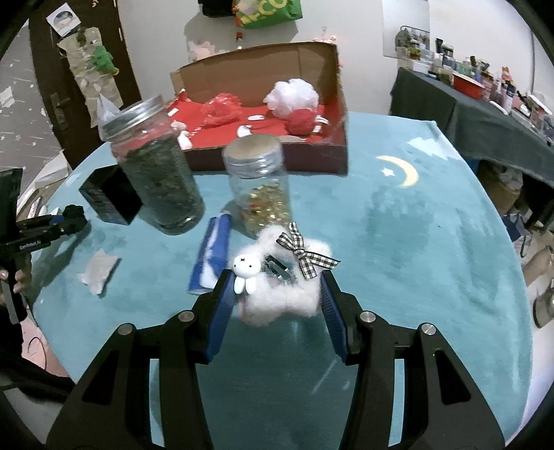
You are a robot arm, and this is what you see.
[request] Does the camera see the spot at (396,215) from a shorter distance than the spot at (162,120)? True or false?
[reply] False.
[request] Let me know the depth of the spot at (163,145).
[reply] 0.143m.
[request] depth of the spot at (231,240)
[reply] 0.183m.
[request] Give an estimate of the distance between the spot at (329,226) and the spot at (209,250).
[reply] 0.101m.
